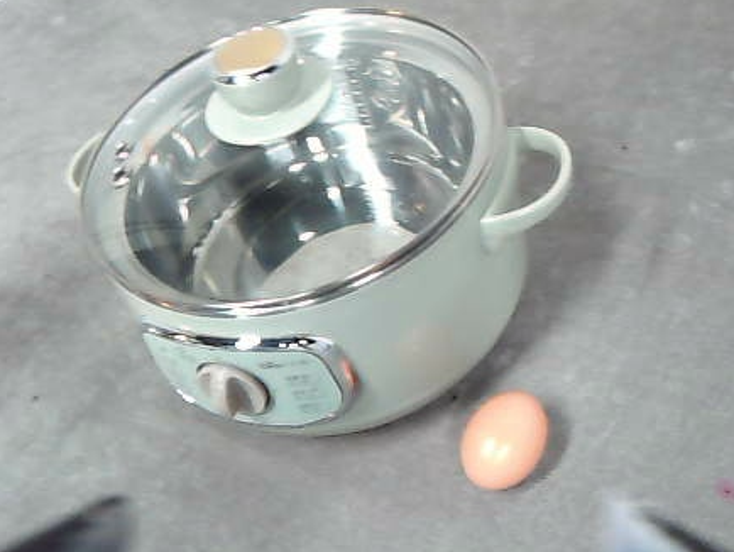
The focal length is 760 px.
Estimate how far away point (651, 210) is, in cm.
51.3
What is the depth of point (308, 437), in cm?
47.5
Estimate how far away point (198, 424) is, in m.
0.499
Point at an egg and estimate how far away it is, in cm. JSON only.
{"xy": [504, 437], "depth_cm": 40.4}
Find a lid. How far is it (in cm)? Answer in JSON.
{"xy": [234, 139], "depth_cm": 38.8}
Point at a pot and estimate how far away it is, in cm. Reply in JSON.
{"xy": [306, 220], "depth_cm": 53.4}
